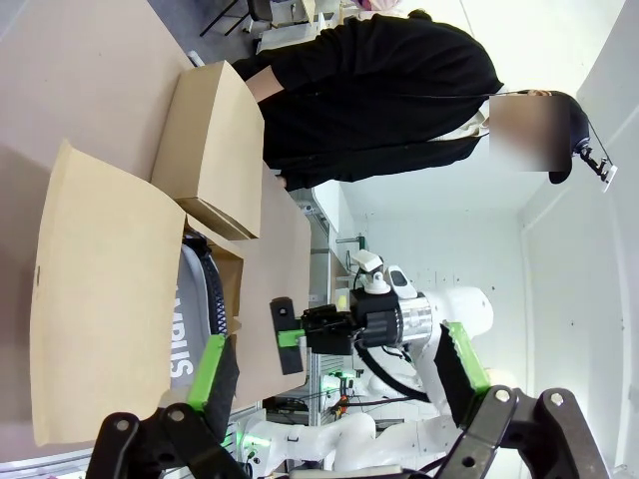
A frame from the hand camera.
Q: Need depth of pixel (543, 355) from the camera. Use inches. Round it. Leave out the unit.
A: 115
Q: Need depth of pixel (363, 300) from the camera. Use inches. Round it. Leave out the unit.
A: 21
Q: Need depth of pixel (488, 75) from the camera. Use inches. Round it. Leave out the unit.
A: 28
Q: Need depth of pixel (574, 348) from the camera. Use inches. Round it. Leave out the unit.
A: 96
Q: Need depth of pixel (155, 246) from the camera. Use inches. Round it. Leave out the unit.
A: 14
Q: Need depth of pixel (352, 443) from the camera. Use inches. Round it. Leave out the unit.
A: 36
